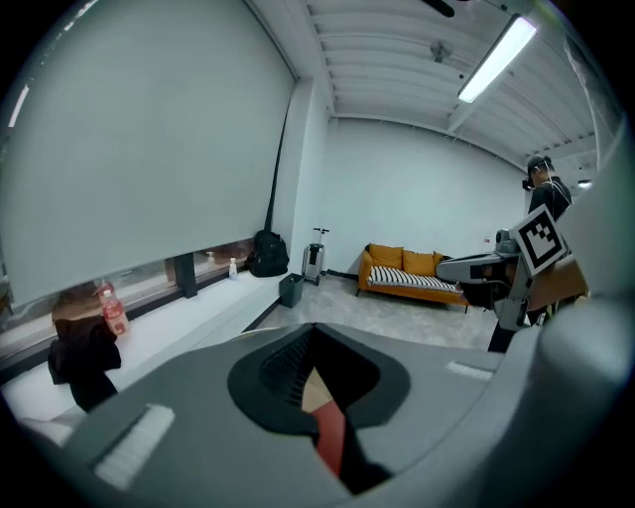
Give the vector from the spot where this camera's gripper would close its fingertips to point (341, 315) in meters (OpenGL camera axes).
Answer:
(0.299, -0.616, -1.345)

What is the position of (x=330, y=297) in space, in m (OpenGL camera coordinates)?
(0.233, -0.582, -1.797)

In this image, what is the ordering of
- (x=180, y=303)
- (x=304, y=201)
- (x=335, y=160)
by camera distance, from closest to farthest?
(x=180, y=303), (x=304, y=201), (x=335, y=160)

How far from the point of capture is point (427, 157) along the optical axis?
5.929 ft

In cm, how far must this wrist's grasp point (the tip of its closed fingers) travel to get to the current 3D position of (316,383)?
93.4

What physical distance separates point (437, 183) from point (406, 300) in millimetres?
1894

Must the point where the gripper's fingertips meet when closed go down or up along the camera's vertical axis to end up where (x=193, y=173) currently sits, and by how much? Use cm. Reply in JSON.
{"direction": "up", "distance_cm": 45.6}

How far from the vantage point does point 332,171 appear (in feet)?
7.294

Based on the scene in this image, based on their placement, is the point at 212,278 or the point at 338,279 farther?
the point at 338,279

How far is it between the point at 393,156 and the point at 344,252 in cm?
175.4

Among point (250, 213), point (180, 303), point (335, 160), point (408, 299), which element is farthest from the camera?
point (335, 160)

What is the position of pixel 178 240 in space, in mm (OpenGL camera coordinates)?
(-681, 50, -609)

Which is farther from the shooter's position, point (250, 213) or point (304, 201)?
point (304, 201)

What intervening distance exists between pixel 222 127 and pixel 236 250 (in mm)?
1025

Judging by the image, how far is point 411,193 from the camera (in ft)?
6.525

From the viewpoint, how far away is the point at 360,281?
1.826 m

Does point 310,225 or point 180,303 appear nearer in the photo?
point 180,303

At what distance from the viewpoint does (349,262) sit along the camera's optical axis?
2.424 metres

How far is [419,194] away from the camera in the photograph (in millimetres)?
1957

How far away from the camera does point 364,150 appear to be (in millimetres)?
2047

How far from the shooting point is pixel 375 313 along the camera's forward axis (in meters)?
1.529

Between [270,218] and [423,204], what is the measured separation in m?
2.248

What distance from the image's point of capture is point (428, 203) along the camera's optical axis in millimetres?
1941

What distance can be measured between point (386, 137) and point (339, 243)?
6.330ft

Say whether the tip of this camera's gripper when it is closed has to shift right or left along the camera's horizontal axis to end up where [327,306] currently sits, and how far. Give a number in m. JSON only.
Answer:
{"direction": "right", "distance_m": 0.168}

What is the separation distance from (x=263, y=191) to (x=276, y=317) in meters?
1.171

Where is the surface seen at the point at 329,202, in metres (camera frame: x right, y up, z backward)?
(0.285, 0.765, -2.323)
